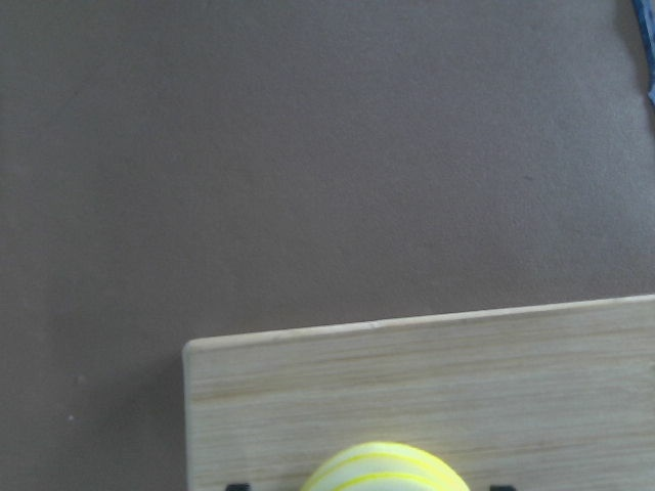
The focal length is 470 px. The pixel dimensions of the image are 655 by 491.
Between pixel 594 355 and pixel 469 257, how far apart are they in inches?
2.05

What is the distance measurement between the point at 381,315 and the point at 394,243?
0.091ft

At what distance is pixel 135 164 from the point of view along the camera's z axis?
18.9 cm

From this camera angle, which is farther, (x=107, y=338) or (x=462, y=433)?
(x=107, y=338)

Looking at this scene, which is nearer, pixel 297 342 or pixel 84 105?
pixel 297 342

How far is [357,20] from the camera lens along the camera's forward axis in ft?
0.64

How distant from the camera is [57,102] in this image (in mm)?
195

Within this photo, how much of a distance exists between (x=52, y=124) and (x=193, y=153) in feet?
0.20

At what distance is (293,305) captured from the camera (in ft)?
0.58

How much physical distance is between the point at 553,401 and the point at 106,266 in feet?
0.55

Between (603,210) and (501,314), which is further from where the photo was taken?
(603,210)

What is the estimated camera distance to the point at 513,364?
0.15 meters

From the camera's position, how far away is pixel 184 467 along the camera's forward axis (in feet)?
0.56

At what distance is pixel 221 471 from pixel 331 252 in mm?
84

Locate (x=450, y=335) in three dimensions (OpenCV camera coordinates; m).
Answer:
(0.041, 0.030, 0.157)

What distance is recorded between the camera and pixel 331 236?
182 mm

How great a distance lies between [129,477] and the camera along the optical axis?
170 mm

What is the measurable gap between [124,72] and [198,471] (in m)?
0.16

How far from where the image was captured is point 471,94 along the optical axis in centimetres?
18.9

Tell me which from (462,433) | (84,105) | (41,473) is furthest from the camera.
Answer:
(84,105)

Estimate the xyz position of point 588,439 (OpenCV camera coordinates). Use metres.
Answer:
(0.083, 0.062, 0.150)

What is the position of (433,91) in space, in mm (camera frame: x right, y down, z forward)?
(42, -61, 190)

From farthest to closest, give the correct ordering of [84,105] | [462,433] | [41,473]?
[84,105] → [41,473] → [462,433]
